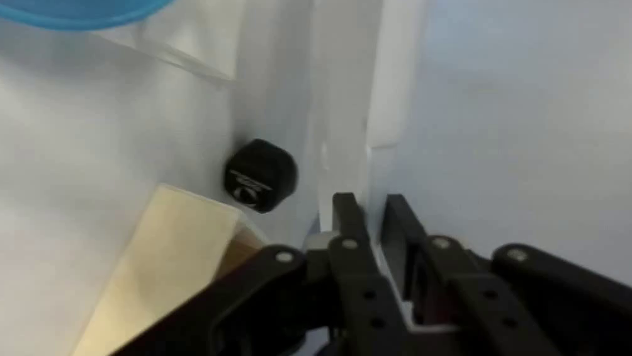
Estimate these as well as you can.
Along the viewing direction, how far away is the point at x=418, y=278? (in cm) 13.4cm
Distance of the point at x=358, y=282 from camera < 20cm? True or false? true
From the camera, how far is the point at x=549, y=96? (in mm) 764mm
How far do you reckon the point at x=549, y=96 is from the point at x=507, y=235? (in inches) 9.9in
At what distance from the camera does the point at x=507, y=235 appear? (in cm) 67.9cm
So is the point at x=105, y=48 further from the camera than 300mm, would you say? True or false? false
